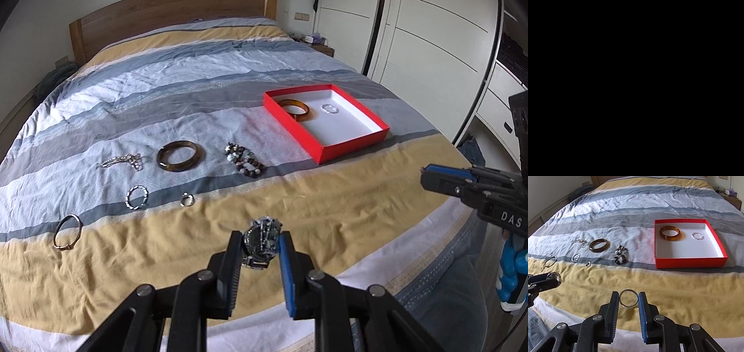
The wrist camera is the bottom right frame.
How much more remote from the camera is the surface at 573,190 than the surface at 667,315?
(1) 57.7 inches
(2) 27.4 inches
1
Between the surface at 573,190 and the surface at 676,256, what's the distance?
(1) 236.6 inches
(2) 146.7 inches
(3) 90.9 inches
3
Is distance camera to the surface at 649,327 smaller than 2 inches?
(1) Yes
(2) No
2
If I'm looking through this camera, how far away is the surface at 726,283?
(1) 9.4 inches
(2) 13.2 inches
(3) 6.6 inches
1
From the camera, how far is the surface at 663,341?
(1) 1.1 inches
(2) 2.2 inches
2
